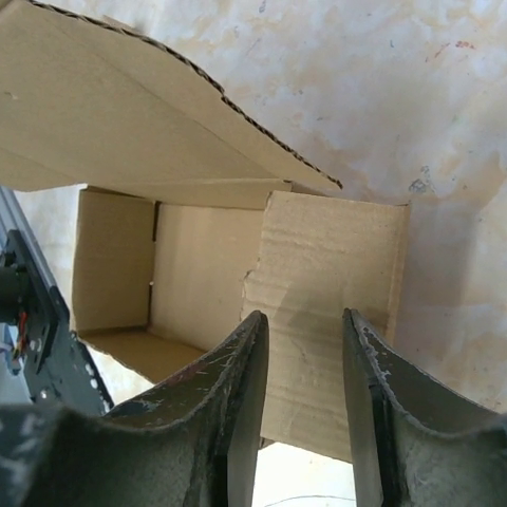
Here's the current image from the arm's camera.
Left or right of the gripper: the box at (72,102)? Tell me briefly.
My answer: left.

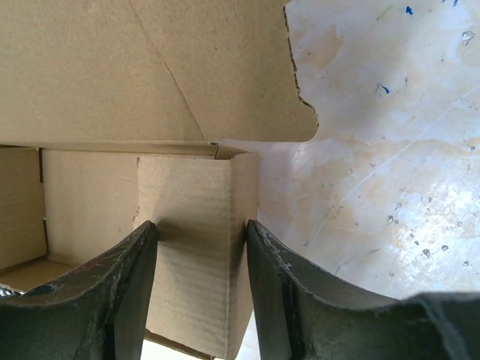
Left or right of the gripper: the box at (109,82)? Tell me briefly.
My answer: left.

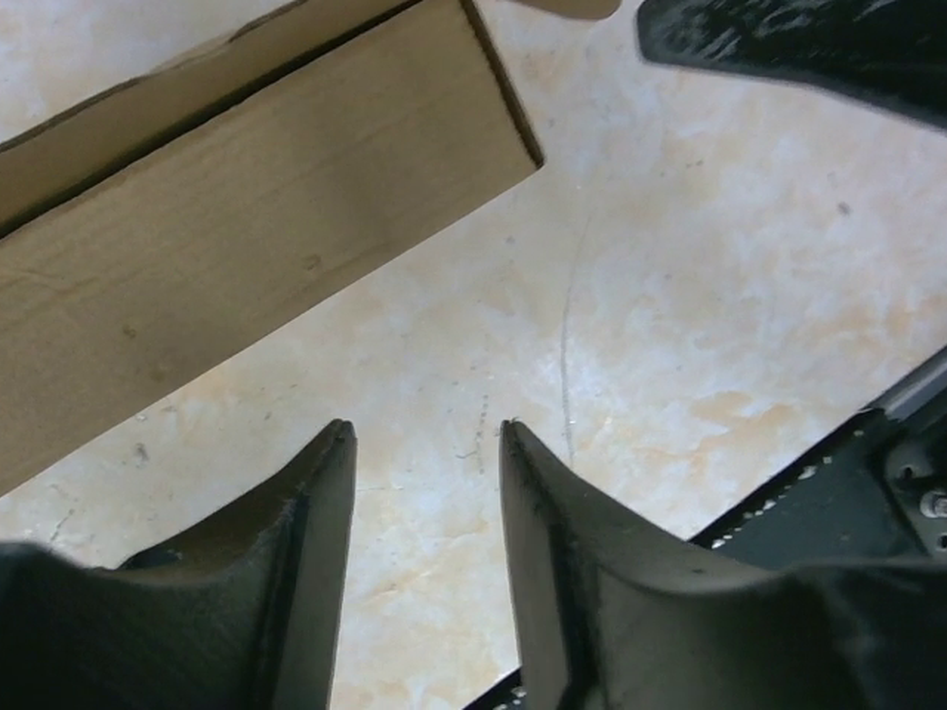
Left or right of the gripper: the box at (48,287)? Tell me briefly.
My answer: left.

